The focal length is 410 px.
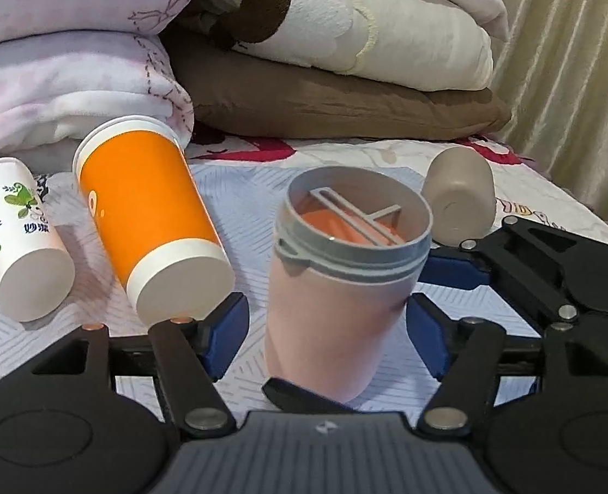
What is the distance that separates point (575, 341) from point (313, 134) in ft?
1.666

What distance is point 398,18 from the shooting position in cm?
50.1

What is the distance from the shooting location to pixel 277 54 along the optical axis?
47.2 cm

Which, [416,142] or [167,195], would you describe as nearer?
[167,195]

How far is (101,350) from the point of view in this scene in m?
0.084

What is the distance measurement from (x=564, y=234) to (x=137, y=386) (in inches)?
8.62

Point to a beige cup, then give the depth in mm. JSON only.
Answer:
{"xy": [461, 197], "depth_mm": 340}

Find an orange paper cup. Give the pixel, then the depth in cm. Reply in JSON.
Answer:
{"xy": [152, 224], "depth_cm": 20.7}

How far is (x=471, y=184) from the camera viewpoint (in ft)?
1.113

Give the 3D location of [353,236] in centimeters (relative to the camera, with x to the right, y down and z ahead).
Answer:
(1.9, -0.4, 15.6)

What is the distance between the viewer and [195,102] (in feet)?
1.417

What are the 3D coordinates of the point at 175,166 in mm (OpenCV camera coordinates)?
(-84, -51, 253)

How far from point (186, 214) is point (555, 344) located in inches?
7.53

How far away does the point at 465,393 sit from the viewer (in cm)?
6.7

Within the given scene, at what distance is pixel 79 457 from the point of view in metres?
0.049

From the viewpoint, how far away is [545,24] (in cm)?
92.1

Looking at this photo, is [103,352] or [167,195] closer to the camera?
[103,352]

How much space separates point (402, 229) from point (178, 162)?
0.166 meters

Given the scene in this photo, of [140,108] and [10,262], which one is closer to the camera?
[10,262]

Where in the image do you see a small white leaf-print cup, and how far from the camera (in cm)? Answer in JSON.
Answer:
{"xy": [11, 240], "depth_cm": 17.1}
